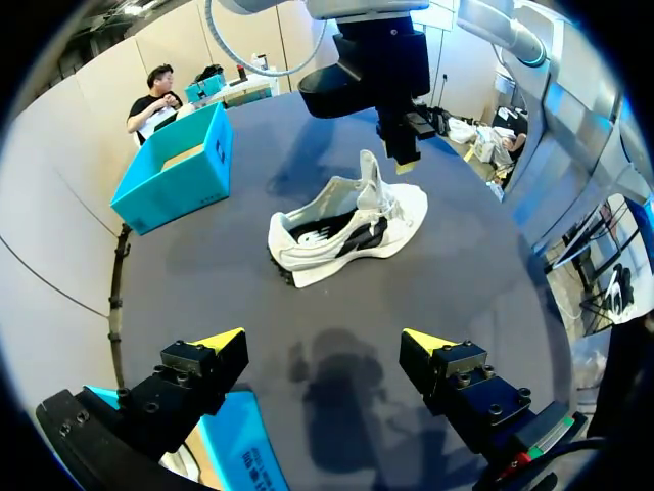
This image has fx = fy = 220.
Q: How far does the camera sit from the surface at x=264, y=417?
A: 23.9 cm from the camera.
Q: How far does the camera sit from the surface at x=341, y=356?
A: 28.5 cm from the camera.
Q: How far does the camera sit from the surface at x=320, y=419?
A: 23.7 cm from the camera.
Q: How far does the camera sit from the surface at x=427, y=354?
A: 7.7 cm from the camera.
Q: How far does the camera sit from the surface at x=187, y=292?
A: 34.9 cm from the camera.
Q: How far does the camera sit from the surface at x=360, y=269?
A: 35.2 cm from the camera.
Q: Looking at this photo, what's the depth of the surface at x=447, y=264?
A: About 34.3 cm.
